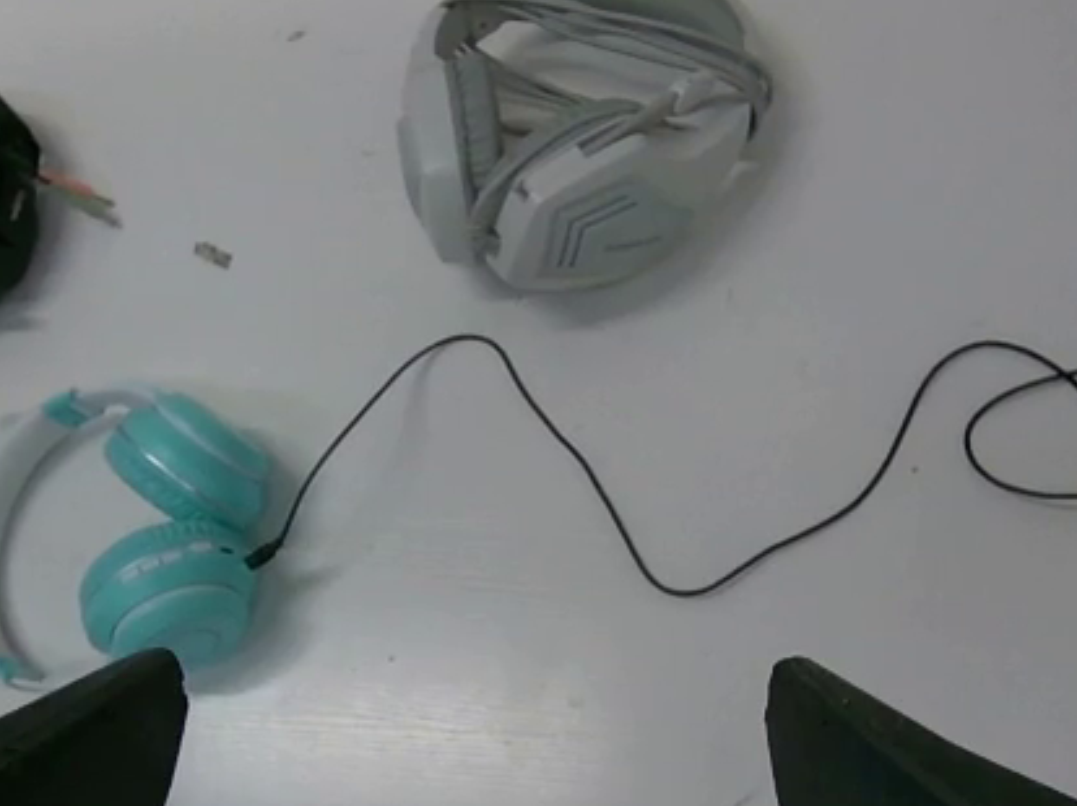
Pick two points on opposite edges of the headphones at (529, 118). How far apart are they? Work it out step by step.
Actual size ~ 18.3 cm
Edge pixels: (401, 118), (760, 118)
Size in pixels = 760 - 401 = 359 px
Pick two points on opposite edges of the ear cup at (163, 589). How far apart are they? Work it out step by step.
Actual size ~ 7.9 cm
Edge pixels: (88, 577), (249, 604)
Size in pixels = sqrt((249 - 88)**2 + (604 - 577)**2) = 163 px
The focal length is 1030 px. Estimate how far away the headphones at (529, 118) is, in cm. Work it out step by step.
Depth = focal length * actual size / size in pixels = 1030 * 18.3 / 359 = 52.5 cm
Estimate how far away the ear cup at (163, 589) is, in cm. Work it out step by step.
Depth = focal length * actual size / size in pixels = 1030 * 7.9 / 163 = 49.9 cm
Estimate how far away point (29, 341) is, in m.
0.651
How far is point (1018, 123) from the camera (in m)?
0.530
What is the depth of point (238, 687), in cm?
54.5
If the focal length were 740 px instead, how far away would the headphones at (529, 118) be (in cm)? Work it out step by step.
Depth = focal length * actual size / size in pixels = 740 * 18.3 / 359 = 37.7 cm
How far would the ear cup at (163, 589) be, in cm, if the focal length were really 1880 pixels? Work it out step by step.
Depth = focal length * actual size / size in pixels = 1880 * 7.9 / 163 = 91.1 cm
